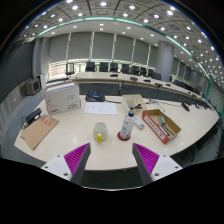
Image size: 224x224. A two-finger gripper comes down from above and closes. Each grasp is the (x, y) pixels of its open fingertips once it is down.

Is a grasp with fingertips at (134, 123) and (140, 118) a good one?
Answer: No

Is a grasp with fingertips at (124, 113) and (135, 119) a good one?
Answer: Yes

